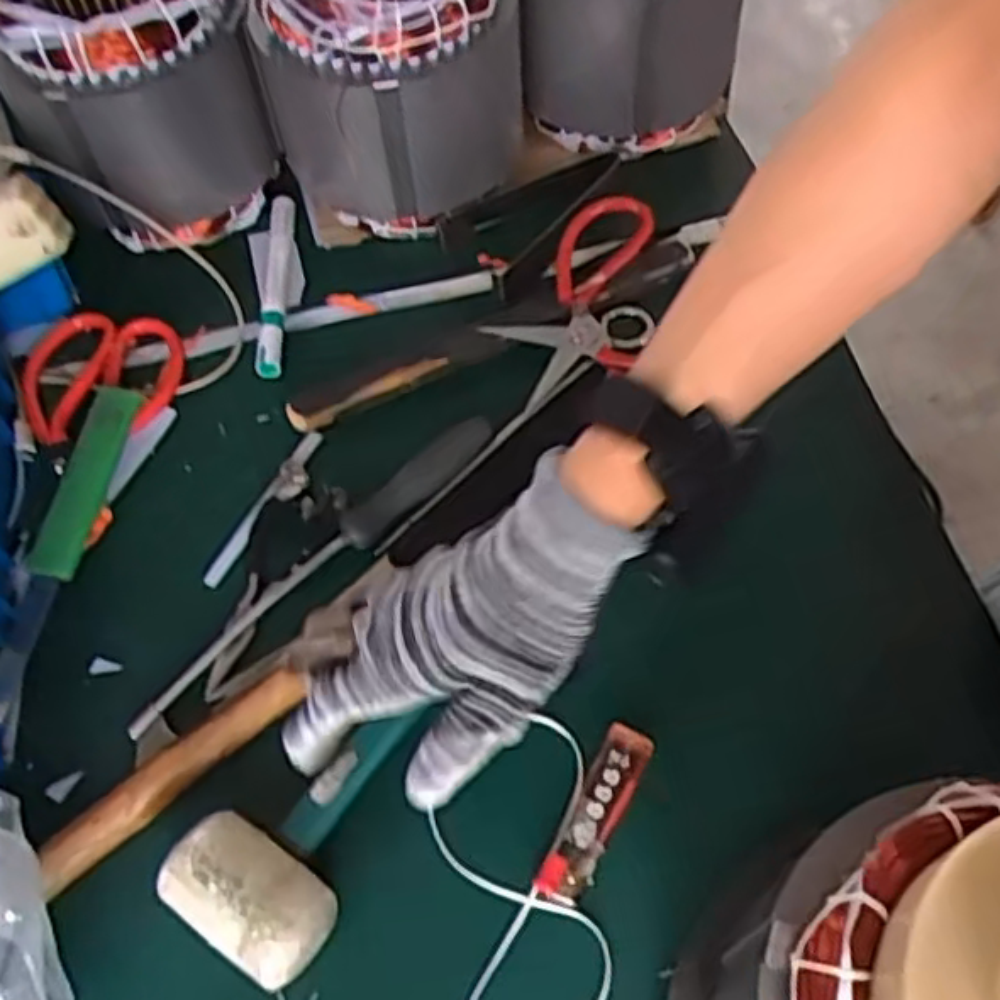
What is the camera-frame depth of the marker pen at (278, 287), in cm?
63.1
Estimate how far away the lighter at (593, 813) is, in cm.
47.7
